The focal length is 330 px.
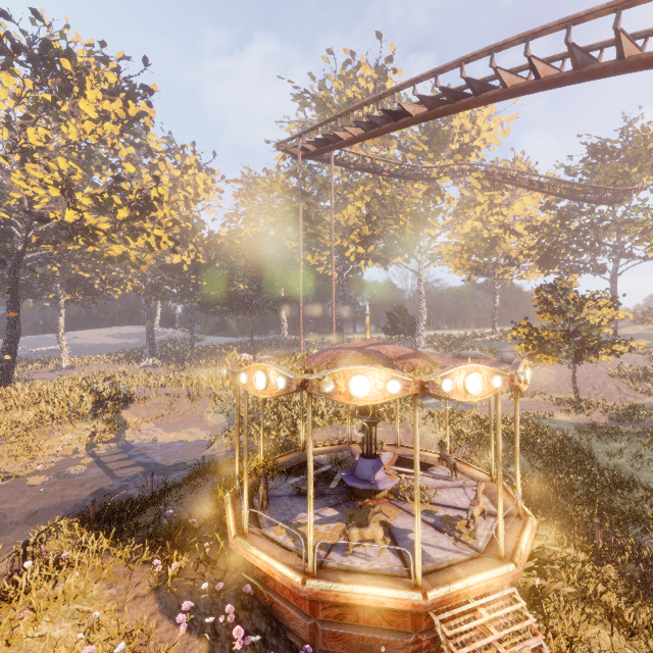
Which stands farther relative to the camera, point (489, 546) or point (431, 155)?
point (431, 155)

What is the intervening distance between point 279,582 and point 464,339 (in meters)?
46.4

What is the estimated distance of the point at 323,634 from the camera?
6000mm

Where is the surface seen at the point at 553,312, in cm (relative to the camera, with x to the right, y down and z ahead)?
(1225, -74, 1762)

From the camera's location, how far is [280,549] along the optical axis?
6695mm

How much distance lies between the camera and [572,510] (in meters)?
10.6

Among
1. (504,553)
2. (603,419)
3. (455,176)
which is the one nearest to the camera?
(504,553)

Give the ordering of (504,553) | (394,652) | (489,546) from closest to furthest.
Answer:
(394,652)
(504,553)
(489,546)

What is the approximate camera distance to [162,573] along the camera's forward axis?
745 centimetres

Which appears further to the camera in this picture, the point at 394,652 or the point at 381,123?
the point at 381,123

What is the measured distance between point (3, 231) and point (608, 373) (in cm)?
5371

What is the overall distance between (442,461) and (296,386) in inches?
286

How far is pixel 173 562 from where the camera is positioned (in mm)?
7426

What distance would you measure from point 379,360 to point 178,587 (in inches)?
262

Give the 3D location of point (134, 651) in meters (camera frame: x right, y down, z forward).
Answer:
(-3.41, 5.75, 5.78)

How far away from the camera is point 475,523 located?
7.19 meters

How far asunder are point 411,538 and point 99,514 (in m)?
9.12

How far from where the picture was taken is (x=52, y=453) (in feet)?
57.5

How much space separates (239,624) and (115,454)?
47.1 feet

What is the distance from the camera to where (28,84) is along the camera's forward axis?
23453 millimetres

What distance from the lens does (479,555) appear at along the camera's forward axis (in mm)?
6633

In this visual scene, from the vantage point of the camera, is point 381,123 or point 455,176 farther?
point 455,176

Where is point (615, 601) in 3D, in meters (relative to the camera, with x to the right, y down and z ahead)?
(6.47, 6.15, 7.30)
